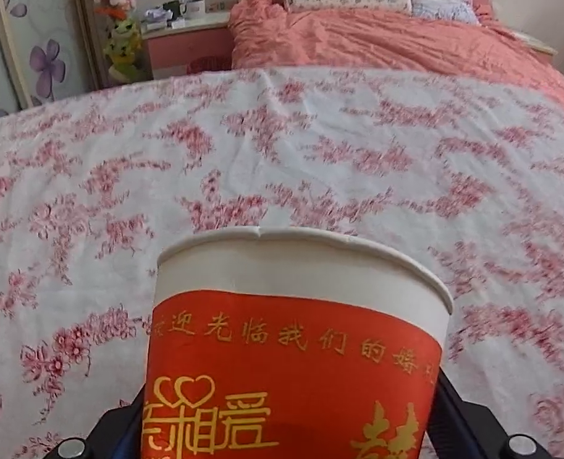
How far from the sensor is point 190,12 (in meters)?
1.733

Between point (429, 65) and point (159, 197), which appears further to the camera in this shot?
point (429, 65)

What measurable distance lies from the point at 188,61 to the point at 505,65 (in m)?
1.438

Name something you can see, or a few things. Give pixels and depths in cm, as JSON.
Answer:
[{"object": "floral cloth", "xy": [238, 166], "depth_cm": 23.3}]

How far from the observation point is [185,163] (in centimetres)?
23.8

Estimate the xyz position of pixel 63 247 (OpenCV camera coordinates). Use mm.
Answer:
(-121, 7, 187)

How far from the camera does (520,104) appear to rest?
13.04 inches

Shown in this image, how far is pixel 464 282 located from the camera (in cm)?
16.5

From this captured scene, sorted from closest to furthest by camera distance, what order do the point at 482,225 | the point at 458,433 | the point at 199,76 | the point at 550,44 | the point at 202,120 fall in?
the point at 458,433, the point at 482,225, the point at 202,120, the point at 199,76, the point at 550,44

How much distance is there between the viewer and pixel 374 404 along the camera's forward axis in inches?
3.04

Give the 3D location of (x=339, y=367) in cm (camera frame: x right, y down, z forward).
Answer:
(1.3, 3.1, 8.1)

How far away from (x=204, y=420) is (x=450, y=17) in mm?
2199

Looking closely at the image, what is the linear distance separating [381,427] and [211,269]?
0.057 meters

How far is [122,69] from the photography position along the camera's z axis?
6.117ft

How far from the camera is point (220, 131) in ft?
0.874

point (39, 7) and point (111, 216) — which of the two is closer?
point (111, 216)

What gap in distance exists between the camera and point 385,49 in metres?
1.263

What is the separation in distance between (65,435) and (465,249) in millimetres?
203
